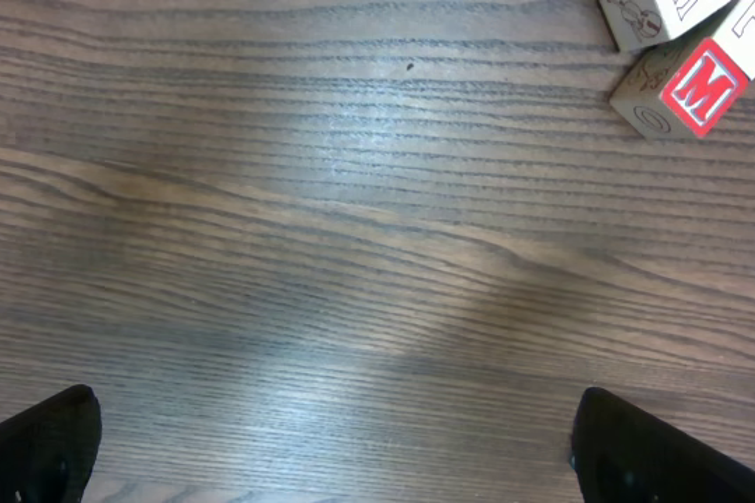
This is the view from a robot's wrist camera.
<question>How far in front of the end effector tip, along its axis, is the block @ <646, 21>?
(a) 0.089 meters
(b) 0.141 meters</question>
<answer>(b) 0.141 meters</answer>
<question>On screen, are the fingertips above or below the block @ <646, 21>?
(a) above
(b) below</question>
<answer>(b) below</answer>
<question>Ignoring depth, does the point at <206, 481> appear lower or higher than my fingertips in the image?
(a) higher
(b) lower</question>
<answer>(b) lower</answer>
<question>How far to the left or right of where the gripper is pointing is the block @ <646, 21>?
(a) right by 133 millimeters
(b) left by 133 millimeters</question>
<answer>(a) right by 133 millimeters</answer>
